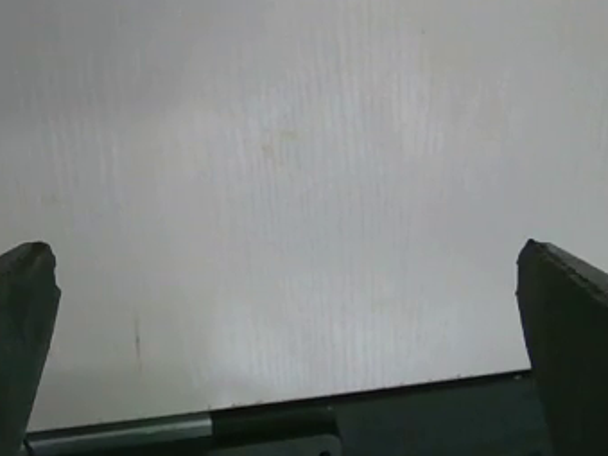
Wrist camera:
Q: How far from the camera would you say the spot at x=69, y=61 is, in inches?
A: 12.3 inches.
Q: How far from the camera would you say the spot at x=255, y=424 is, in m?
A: 0.416 meters.
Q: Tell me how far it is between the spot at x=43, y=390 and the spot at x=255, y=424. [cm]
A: 10.9 centimeters.
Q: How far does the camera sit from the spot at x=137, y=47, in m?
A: 0.312 meters.
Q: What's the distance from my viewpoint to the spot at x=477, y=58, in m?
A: 0.335 meters.
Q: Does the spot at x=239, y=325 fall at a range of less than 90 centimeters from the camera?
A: Yes.
